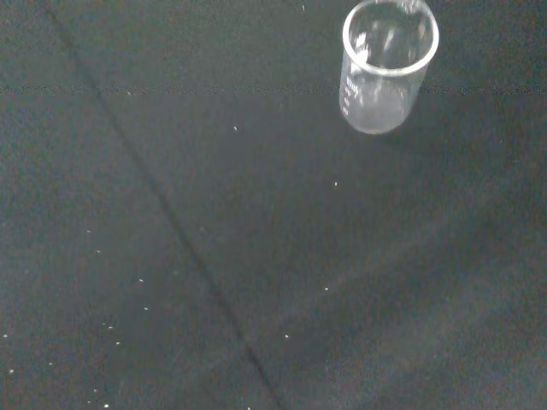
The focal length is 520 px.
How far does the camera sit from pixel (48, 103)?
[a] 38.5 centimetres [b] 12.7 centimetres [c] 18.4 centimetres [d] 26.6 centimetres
a
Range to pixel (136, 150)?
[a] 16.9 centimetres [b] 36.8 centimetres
b
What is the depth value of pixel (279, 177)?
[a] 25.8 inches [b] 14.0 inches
b
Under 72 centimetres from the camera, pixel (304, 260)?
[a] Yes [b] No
a
